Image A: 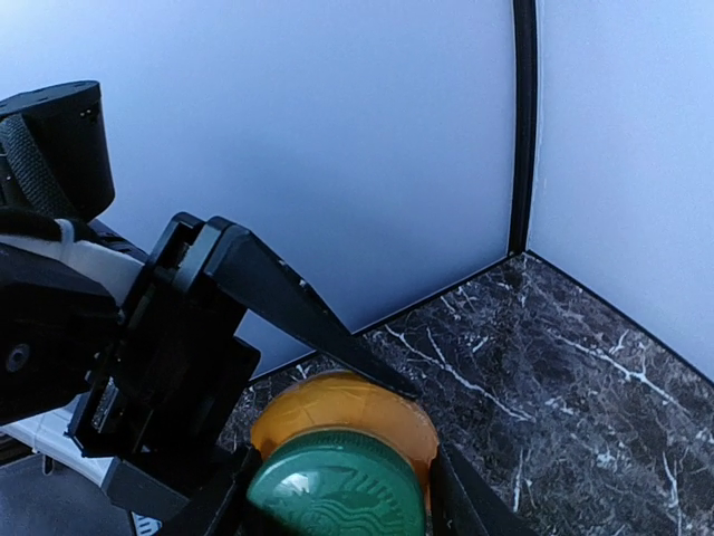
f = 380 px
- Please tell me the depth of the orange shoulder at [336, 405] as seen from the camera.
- 10.1 centimetres.
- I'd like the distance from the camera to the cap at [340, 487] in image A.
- 6.9 centimetres.
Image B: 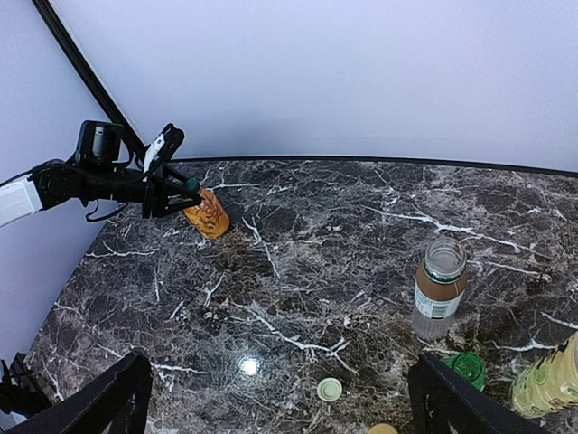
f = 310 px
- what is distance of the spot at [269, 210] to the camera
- 59.4 centimetres.
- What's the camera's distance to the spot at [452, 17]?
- 34.4 centimetres.
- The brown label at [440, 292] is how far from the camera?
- 25.0 centimetres.
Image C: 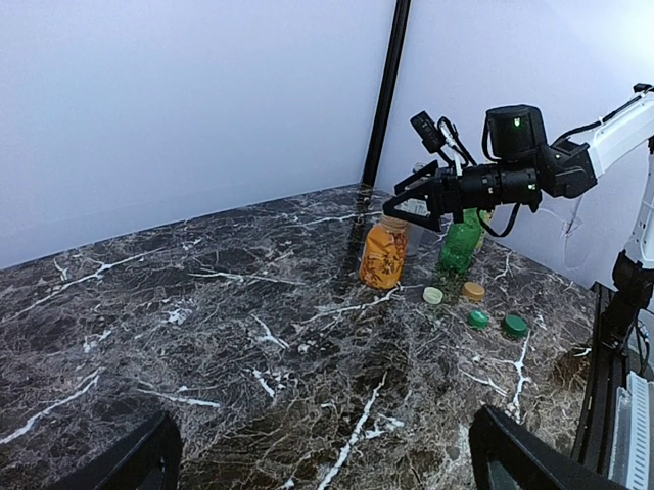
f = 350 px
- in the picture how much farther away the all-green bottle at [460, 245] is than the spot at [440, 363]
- 19.1 centimetres.
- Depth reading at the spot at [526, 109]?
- 35.1 centimetres.
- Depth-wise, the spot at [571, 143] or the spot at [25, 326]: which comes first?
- The spot at [25, 326].
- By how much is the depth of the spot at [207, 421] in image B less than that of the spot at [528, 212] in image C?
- 41.9 centimetres.
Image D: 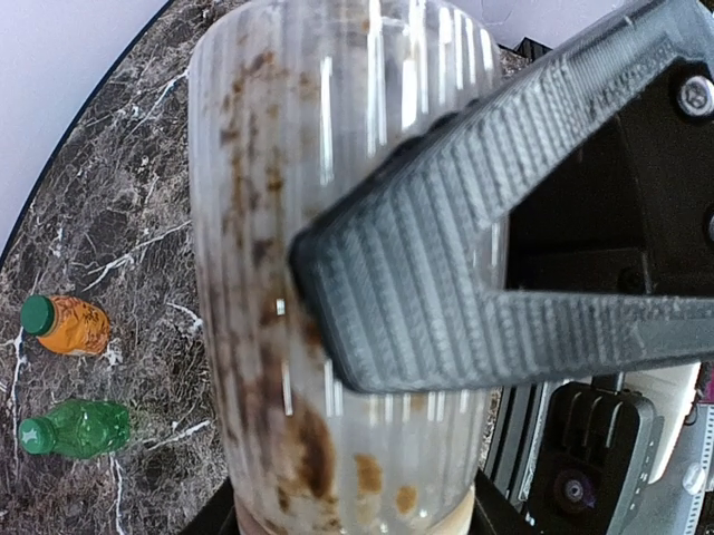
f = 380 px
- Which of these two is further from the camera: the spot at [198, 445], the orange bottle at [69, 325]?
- The spot at [198, 445].
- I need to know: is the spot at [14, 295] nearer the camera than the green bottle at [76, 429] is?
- No.
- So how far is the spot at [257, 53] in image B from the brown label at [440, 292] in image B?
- 50.4 centimetres.
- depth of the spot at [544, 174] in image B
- 42.2 centimetres.
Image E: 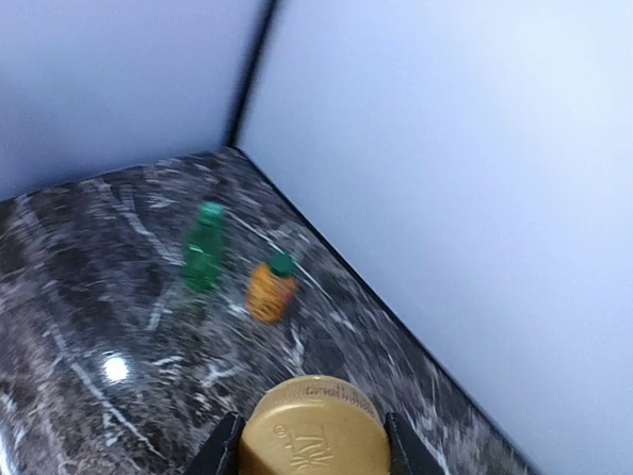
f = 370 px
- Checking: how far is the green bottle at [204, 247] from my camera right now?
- 49.2 centimetres.
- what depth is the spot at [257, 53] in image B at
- 52.8 centimetres.
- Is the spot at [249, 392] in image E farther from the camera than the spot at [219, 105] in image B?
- No.
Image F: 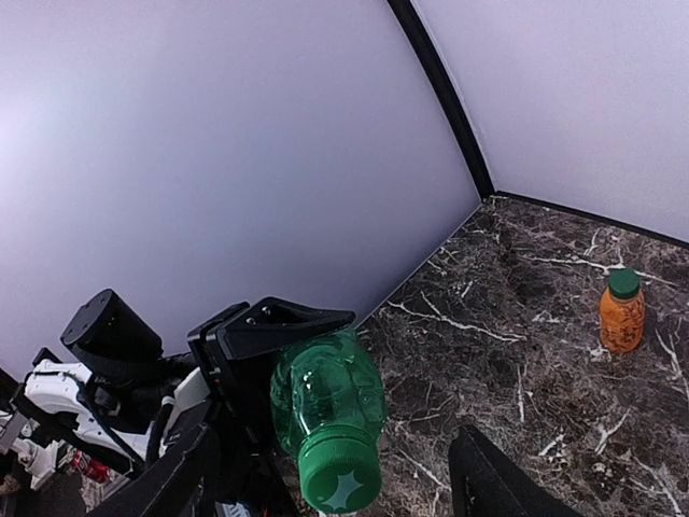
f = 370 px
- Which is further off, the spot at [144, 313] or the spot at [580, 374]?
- The spot at [144, 313].
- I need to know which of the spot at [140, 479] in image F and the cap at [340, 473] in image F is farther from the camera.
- The cap at [340, 473] in image F.
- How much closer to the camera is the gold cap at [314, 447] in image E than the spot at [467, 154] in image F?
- 69.0 centimetres.
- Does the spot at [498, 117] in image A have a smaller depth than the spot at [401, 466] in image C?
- No.
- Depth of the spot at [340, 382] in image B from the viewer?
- 34.5 centimetres.
